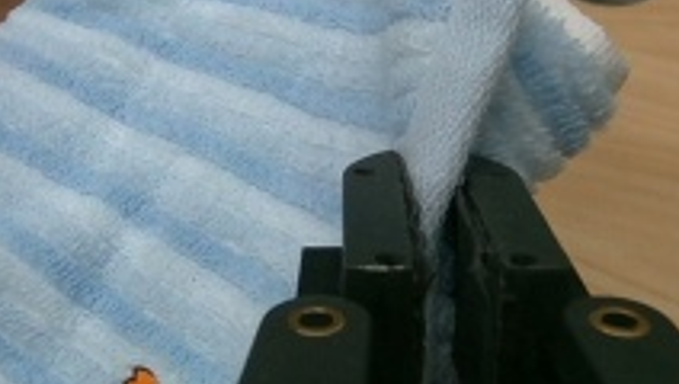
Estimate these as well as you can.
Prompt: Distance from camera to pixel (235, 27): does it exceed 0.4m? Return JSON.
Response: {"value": false}

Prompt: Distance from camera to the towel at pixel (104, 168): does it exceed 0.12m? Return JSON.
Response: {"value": true}

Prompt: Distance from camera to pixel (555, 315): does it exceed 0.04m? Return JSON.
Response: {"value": true}

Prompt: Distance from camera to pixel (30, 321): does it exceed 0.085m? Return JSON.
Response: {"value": true}

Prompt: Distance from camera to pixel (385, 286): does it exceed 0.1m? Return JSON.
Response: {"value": false}

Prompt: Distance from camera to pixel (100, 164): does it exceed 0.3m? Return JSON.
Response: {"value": false}

